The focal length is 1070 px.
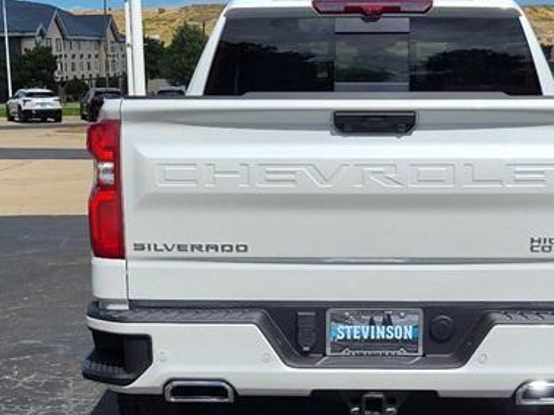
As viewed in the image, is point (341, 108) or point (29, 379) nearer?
point (341, 108)

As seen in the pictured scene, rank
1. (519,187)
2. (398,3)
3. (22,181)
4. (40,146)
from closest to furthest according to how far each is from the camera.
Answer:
(519,187)
(398,3)
(22,181)
(40,146)

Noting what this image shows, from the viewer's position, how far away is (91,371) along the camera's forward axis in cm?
417

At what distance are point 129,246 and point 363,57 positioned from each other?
2314 millimetres

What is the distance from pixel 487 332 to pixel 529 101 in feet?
2.82

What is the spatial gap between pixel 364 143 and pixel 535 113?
631mm

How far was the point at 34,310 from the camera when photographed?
27.1 feet

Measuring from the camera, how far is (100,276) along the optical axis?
4.07 metres

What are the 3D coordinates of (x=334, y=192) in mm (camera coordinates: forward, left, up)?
(3944, -211, 57)

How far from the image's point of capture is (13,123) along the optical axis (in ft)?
169

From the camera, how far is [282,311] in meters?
4.02

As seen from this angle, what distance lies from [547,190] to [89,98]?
149 feet

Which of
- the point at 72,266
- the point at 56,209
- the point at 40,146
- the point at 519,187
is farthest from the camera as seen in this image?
the point at 40,146

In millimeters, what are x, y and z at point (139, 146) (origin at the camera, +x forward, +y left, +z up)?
(3993, 509, 224)

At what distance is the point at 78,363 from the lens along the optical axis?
22.2 feet

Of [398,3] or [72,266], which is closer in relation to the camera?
[398,3]

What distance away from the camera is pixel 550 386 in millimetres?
3903

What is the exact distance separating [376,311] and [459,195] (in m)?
0.54

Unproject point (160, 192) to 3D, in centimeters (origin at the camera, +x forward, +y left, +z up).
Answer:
(399, 43, 6)

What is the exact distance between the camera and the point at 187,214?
3992 mm

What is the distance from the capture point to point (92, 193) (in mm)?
4100

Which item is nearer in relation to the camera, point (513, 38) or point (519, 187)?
point (519, 187)

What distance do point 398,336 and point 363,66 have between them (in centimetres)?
227
